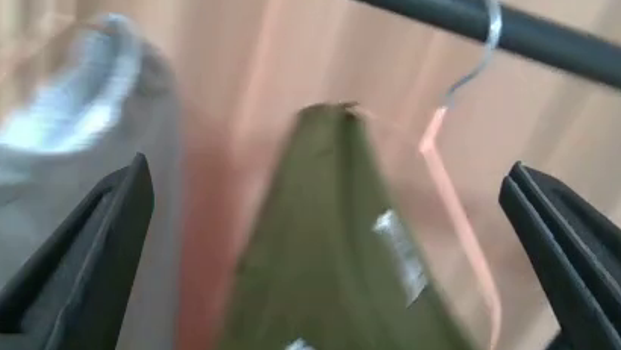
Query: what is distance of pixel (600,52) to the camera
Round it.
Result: 27 centimetres.
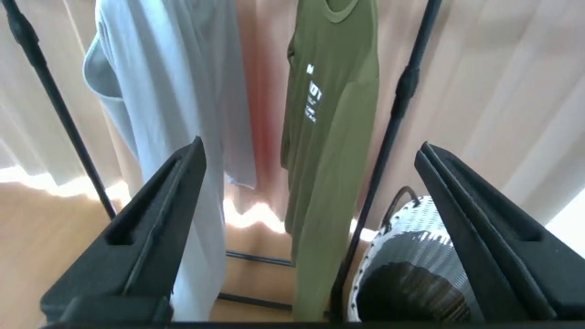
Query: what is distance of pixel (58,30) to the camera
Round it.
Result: 79 centimetres.
